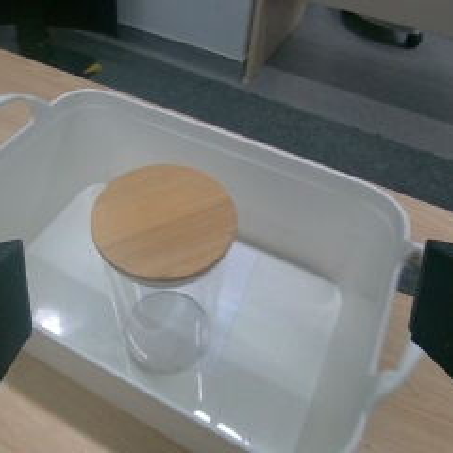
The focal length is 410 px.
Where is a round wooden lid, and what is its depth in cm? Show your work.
Pixel: (163, 216)
Edges: (91, 224), (234, 224)
Span in the image = 234 − 91 = 143 px
Actual span ≈ 6.5 cm
Depth = focal length × actual span ÷ span in the image = 410 × 6.5 ÷ 143 = 18.6 cm
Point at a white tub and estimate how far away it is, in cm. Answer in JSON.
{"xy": [285, 384], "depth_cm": 27.0}
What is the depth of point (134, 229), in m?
0.183
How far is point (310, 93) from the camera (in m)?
1.507
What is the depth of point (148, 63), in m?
1.607
